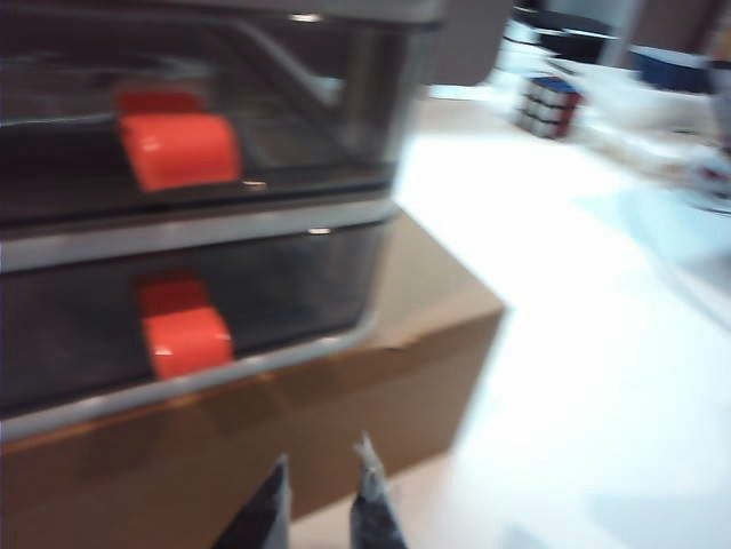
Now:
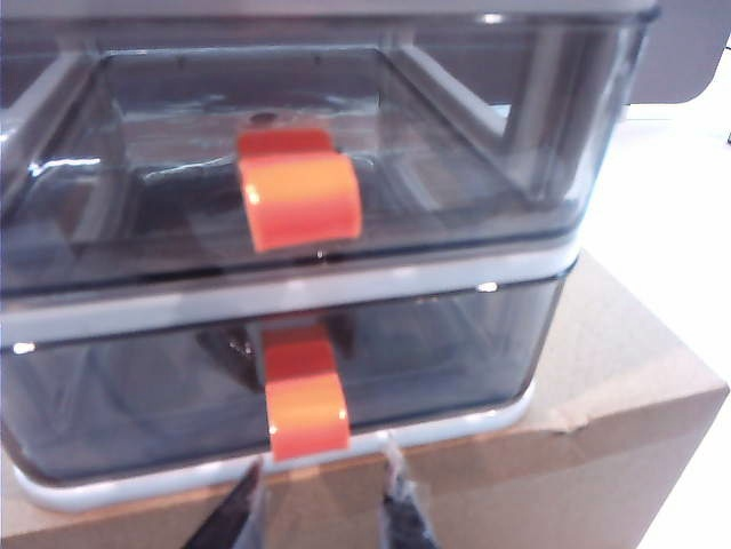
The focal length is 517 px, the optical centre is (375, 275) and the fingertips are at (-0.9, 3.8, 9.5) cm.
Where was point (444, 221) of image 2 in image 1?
[295, 174]
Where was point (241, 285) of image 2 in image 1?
[123, 227]
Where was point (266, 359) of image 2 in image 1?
[142, 298]
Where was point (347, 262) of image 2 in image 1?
[217, 207]
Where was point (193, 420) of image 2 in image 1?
[72, 360]
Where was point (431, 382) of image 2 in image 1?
[289, 313]
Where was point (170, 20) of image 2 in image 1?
out of view
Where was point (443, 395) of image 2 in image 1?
[300, 324]
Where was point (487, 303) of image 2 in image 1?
[330, 244]
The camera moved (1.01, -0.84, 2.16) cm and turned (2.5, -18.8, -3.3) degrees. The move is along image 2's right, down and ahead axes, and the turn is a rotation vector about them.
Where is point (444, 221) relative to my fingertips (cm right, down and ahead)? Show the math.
Same point in image 1: (295, 174)
Lens distortion: small
With the camera's turn undone = (295, 174) rotated by (-2.5, 18.8, 3.3) degrees = (471, 197)
Disparity in x = 471 - 444 = 27 px
Pixels from centre = 471 - 375 = 96 px
Depth = (focal length × move right - pixels from centre × move ahead) / disparity = (517 × 1.01 - 96 × 2.16) / 27 = (522.17 - 207.36) / 27 = 314.81 / 27 = 11.7 cm
Right of the camera = (x - centre x) × depth / focal length = (444 - 375) × 11.7 / 517 = 1.6 cm
Down from the camera = (y - centre y) × depth / focal length = (221 - 275) × 11.7 / 517 = -1.2 cm
Offset = (right, down, depth) - fingertips = (1.6, -1.2, 11.7) - (-0.9, 3.8, 9.5) = (2.5, -5.0, 2.2) cm
Between the fingers? no
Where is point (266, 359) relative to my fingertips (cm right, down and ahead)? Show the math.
Same point in image 1: (142, 298)
Lens distortion: small
With the camera's turn undone = (142, 298) rotated by (-2.5, 18.8, 3.3) degrees = (324, 310)
Disparity in x = 324 - 266 = 58 px
Pixels from centre = 324 - 375 = -51 px
Depth = (focal length × move right - pixels from centre × move ahead) / disparity = (517 × 1.01 - (-51) × 2.16) / 58 = (522.17 - (-110.16)) / 58 = 632.33 / 58 = 10.9 cm
Right of the camera = (x - centre x) × depth / focal length = (266 - 375) × 10.9 / 517 = -2.3 cm
Down from the camera = (y - centre y) × depth / focal length = (359 - 275) × 10.9 / 517 = 1.8 cm
Offset = (right, down, depth) - fingertips = (-2.3, 1.8, 10.9) - (-0.9, 3.8, 9.5) = (-1.4, -2.0, 1.4) cm
Between the fingers? no
